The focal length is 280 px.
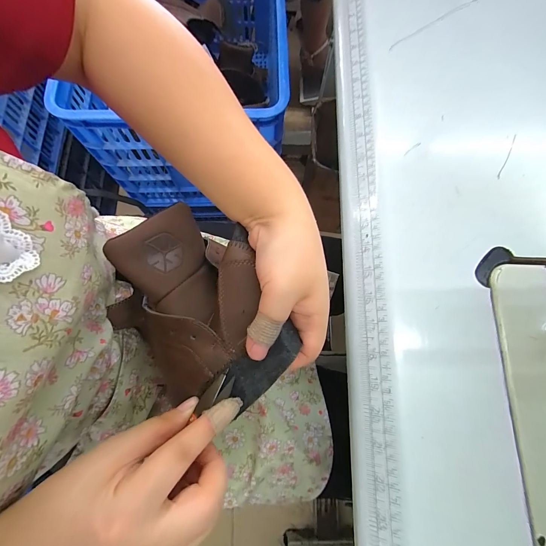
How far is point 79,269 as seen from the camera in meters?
0.20

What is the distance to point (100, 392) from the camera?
282mm

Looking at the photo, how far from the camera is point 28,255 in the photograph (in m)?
0.17

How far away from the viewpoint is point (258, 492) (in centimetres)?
35.5

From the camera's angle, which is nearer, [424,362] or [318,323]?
[318,323]

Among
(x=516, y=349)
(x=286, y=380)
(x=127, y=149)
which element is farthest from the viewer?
(x=127, y=149)

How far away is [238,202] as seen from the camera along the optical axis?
21.6 centimetres

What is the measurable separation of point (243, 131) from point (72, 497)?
251 millimetres

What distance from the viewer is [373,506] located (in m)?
0.23

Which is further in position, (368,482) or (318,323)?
(368,482)

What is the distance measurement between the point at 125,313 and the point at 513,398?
37.2cm

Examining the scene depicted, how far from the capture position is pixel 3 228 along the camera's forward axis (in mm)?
159

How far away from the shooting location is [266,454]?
333mm

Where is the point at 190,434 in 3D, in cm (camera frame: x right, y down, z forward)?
(-5.2, 10.2, 17.6)

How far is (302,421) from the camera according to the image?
0.37 meters

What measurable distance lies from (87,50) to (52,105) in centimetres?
36.7

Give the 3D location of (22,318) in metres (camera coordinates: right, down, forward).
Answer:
(-0.152, 0.028, 0.169)

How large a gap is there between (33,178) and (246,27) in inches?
35.96

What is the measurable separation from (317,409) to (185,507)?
262 millimetres

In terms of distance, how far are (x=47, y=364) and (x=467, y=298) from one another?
33.5cm

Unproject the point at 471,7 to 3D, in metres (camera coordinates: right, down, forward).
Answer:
(0.364, -0.488, 0.514)

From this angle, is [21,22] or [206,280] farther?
[206,280]

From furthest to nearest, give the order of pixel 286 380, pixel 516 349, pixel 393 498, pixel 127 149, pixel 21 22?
1. pixel 127 149
2. pixel 286 380
3. pixel 516 349
4. pixel 393 498
5. pixel 21 22
